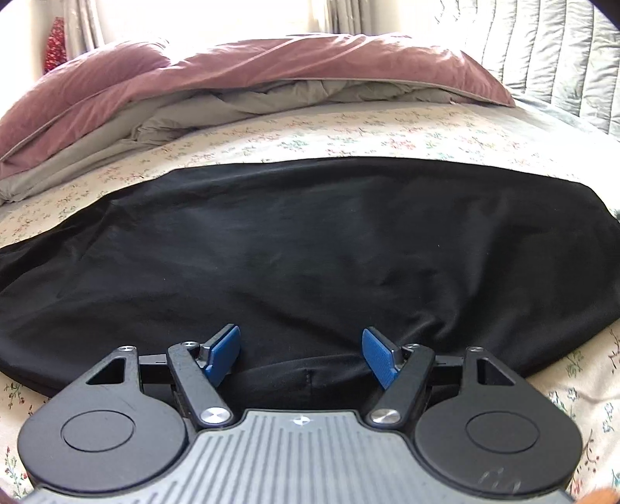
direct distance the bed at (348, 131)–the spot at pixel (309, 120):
11.0 cm
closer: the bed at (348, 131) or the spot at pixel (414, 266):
the spot at pixel (414, 266)
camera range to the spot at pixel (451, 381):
8.3 cm
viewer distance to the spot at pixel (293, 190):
26.7 cm
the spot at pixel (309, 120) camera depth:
50.4 cm
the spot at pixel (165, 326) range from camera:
16.2 cm
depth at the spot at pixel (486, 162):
33.1 cm
